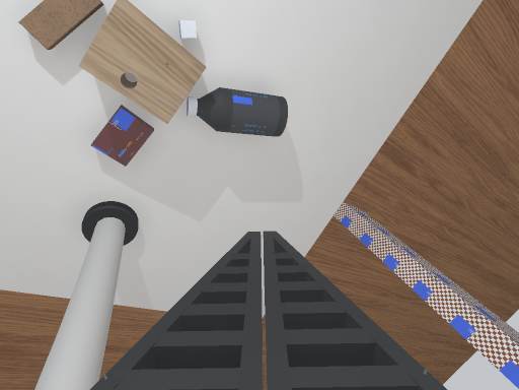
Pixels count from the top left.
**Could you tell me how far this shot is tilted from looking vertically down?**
34°

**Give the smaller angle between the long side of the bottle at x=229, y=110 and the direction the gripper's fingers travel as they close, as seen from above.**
12°

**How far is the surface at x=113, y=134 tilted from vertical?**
90°

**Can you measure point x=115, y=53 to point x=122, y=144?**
0.14 meters

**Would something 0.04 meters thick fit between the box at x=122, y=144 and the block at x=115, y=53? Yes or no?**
no

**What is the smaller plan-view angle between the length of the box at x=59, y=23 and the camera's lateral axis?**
35°

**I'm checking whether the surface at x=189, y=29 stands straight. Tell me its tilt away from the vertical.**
90°

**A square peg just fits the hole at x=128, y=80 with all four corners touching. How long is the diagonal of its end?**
0.02 meters

